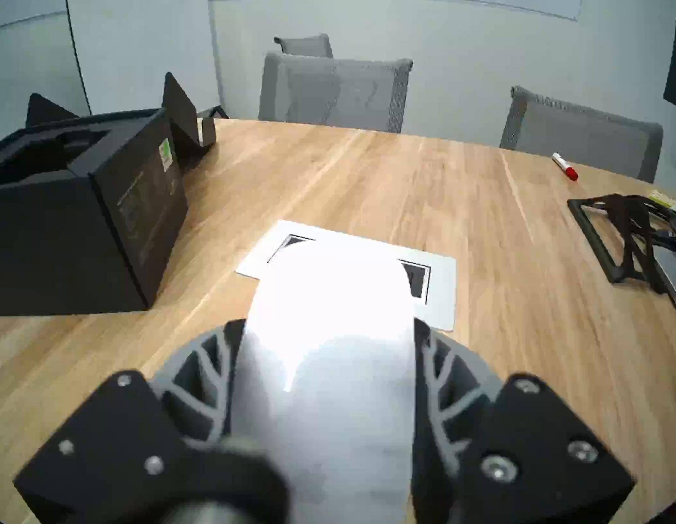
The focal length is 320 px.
From the camera, how far is the mouse at (333,372)?
0.092 meters.

How far into the scene is the spot at pixel (381,10), counting from the camera?
1.930 meters.

What's the camera's distance to the spot at pixel (373,354)?
0.096 meters.

For this image, is the camera closer to the spot at pixel (209,155) or not, when compared with the spot at pixel (145,278)? Yes or no?
No.

Is distance camera to the spot at pixel (397,457) smaller than 0.2 meters? Yes or no?
Yes.

What's the camera depth reading for the spot at pixel (562,51)?
1.706 meters.

Measure the straight-line distance from the mouse at (333,372) to the spot at pixel (397,457).
0.030 meters.

